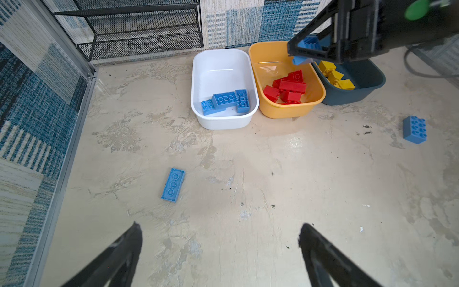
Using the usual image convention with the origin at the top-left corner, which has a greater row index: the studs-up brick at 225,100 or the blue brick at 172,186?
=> the blue brick
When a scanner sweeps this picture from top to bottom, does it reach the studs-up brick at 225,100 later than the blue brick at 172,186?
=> no
